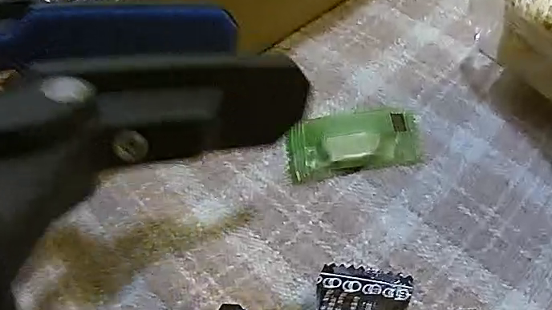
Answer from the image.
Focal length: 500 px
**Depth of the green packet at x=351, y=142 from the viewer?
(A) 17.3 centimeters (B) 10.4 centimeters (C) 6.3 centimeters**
A

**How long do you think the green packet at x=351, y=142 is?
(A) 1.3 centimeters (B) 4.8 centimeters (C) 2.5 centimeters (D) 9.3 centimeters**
B

